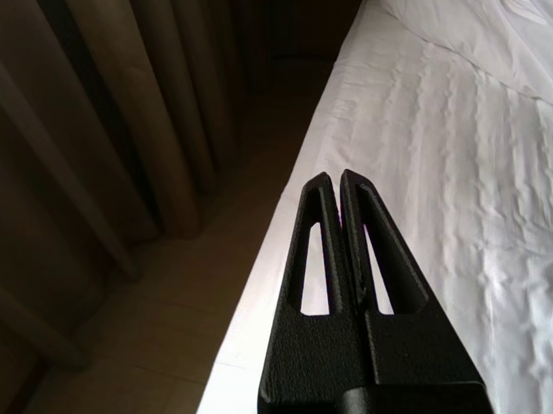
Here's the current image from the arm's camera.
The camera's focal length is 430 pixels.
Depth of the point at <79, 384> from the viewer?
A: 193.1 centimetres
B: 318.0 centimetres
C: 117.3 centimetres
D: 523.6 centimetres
C: 117.3 centimetres
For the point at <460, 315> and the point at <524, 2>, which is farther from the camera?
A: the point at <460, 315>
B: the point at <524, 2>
B: the point at <524, 2>
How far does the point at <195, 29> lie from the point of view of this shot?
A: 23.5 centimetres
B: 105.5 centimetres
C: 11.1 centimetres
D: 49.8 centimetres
B: 105.5 centimetres
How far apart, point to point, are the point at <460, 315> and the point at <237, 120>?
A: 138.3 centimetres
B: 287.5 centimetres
A: 138.3 centimetres
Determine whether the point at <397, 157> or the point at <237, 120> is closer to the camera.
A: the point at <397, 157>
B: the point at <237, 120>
A: the point at <397, 157>
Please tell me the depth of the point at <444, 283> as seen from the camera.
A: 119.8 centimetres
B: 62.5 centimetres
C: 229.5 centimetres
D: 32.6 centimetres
B: 62.5 centimetres
